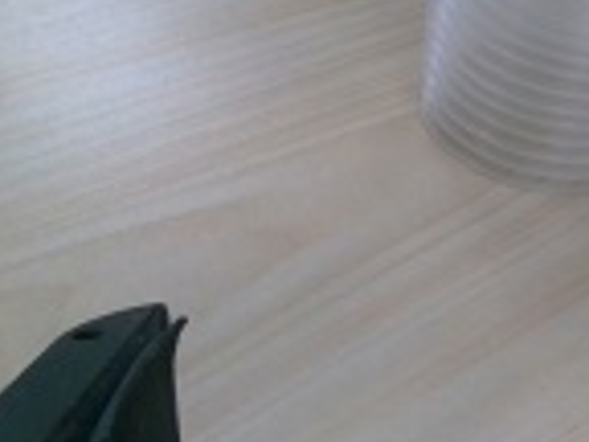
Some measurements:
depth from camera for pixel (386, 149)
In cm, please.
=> That's 24.0cm.
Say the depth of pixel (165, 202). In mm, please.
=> It's about 220mm away.
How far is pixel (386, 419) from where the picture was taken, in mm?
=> The camera is 180mm from pixel (386, 419).
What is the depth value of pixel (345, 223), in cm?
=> Maybe 21.9cm.
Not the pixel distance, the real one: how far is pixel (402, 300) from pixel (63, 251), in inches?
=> Estimated: 3.1in.
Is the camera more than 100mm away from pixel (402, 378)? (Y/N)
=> Y
